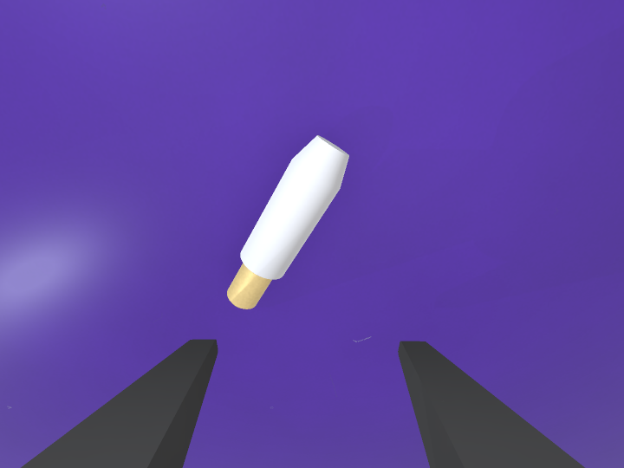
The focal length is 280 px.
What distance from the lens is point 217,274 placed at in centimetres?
8.0

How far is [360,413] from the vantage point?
108 mm

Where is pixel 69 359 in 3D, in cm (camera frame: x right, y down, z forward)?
(-8.3, 4.3, 9.4)

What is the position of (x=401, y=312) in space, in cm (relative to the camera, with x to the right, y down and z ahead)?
(2.8, 2.5, 8.6)

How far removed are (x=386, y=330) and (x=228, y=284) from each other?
2.06 inches

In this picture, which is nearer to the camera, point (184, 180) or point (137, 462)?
point (137, 462)

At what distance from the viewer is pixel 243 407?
0.106 meters

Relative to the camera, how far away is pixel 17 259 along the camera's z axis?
0.077 metres

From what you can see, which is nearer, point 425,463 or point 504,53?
point 504,53

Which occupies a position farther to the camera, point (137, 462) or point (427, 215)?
point (427, 215)

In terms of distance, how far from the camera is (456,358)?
0.095 metres

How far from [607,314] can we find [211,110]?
130 millimetres

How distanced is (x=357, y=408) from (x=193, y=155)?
106mm

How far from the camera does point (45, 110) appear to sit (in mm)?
61

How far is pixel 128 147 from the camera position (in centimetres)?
6.5

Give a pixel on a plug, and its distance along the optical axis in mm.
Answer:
(289, 219), 59 mm

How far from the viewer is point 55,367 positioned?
9.6cm

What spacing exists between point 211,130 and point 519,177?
0.075 meters
